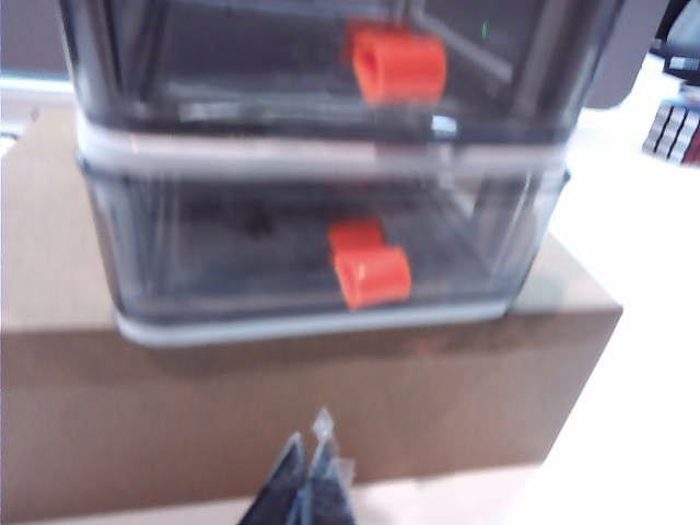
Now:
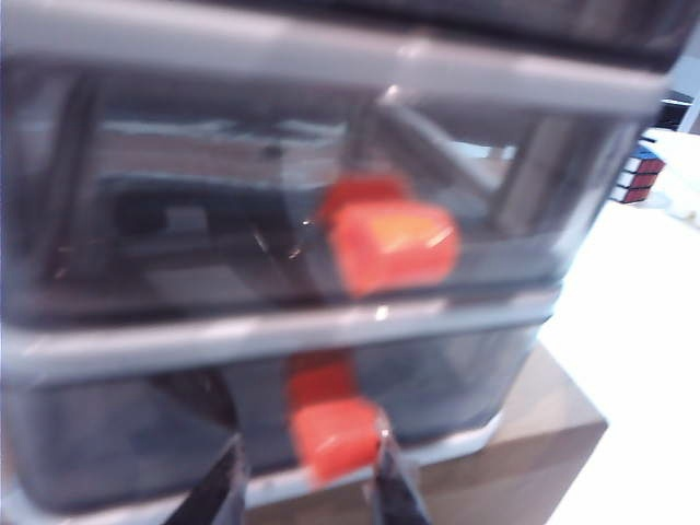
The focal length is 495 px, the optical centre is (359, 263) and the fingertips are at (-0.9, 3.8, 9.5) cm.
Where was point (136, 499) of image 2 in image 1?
[207, 319]
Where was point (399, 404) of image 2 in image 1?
[426, 258]
